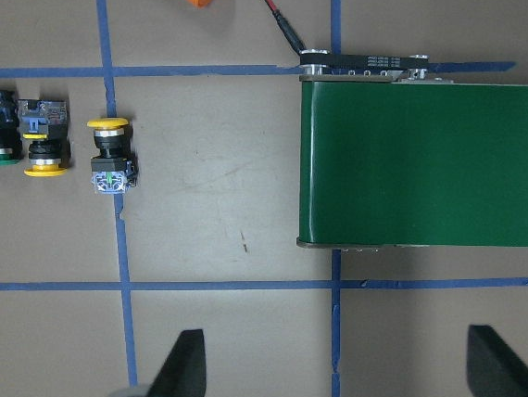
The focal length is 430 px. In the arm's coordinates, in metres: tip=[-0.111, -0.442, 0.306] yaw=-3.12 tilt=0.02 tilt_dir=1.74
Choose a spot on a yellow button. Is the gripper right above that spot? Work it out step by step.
Yellow button: pixel (111, 155)
Going straight down, the gripper lands at: (313, 209)
Offset right in the picture ≈ -0.204 m
Offset up in the picture ≈ 0.050 m
Picture right, in the arm's axes = (cos(yaw), sin(yaw)) = (cos(-3.12), sin(-3.12)) = (-1.000, -0.022)
Picture up, in the arm's axes = (-sin(yaw), cos(yaw)) = (0.022, -1.000)
Move = offset right × picture right + offset up × picture up = -0.204 × (-1.000, -0.022) + 0.050 × (0.022, -1.000) = (0.205, -0.046) m
Target = tip + move = (-0.111, -0.442) + (0.205, -0.046) = (0.094, -0.488) m
Length of the move = √(0.205² + (-0.046)²) = 0.210 m
Lined up (within 0.02 m)? 0.210 ≥ 0.02, so no
